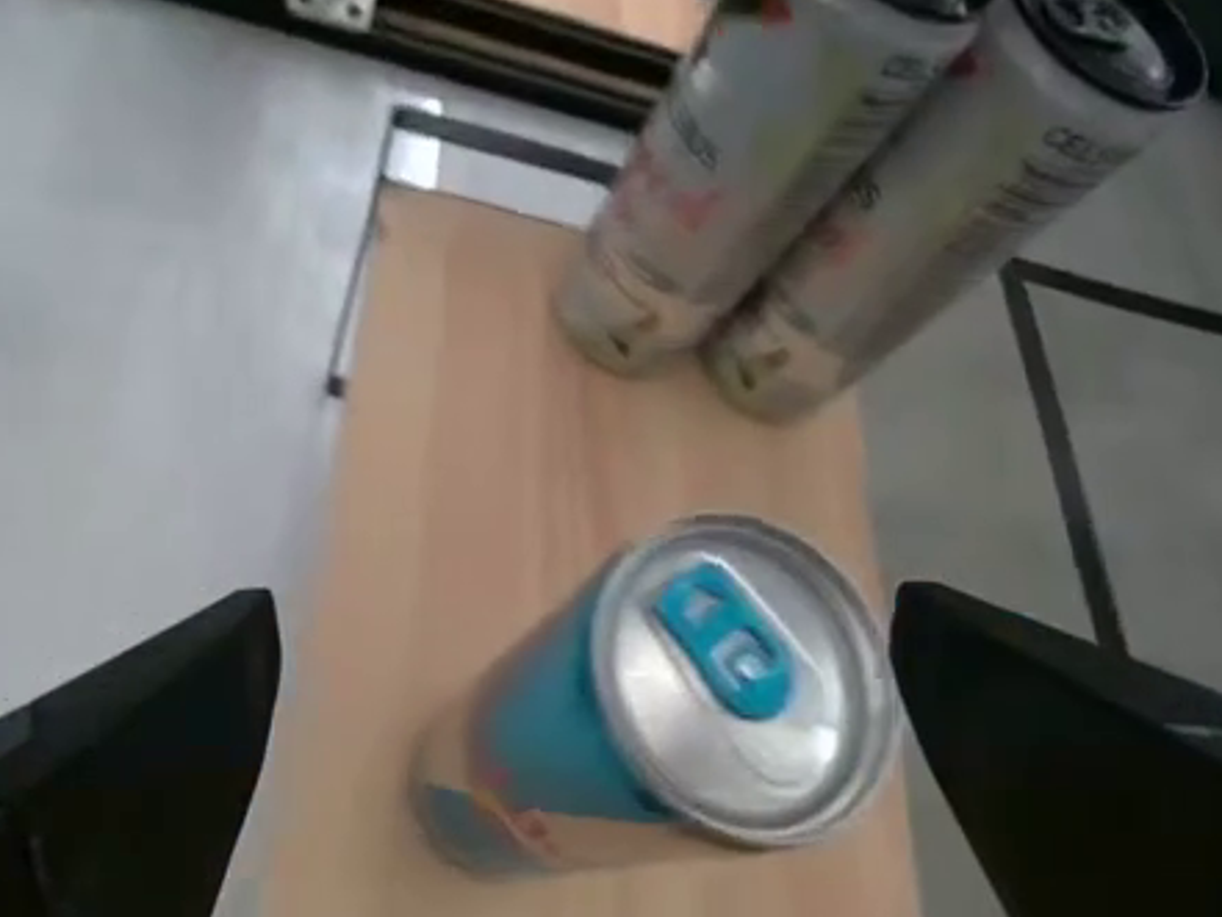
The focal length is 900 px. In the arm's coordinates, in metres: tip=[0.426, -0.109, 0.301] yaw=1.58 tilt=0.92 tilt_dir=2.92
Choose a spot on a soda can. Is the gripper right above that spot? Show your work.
Soda can: at (677, 727)
Going straight down, the gripper lands at: (366, 833)
Gap right in the picture ≈ 0.026 m
Gap up in the picture ≈ -0.002 m
Picture right, in the arm's axes = (cos(yaw), sin(yaw)) = (cos(1.58), sin(1.58)) = (-0.009, 1.000)
Picture up, in the arm's axes = (-sin(yaw), cos(yaw)) = (-1.000, -0.009)
Move = gap right × picture right + gap up × picture up = 0.026 × (-0.009, 1.000) + (-0.002) × (-1.000, -0.009) = (0.002, 0.026) m
Goal = tip + move = (0.426, -0.109) + (0.002, 0.026) = (0.428, -0.083) m
Length of the move = √(0.002² + 0.026²) = 0.026 m
Lined up (within 0.02 m)? 0.026 ≥ 0.02, so no
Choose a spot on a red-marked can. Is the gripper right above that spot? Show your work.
Red-marked can: at (807, 73)
Going straight down, the gripper lands at: (366, 833)
Gap right in the picture ≈ 0.068 m
Gap up in the picture ≈ 0.149 m
Picture right, in the arm's axes = (cos(yaw), sin(yaw)) = (cos(1.58), sin(1.58)) = (-0.009, 1.000)
Picture up, in the arm's axes = (-sin(yaw), cos(yaw)) = (-1.000, -0.009)
Move = gap right × picture right + gap up × picture up = 0.068 × (-0.009, 1.000) + 0.149 × (-1.000, -0.009) = (-0.150, 0.067) m
Goal = tip + move = (0.426, -0.109) + (-0.150, 0.067) = (0.276, -0.042) m
Length of the move = √((-0.150)² + 0.067²) = 0.164 m
Lined up (within 0.02 m)? 0.164 ≥ 0.02, so no
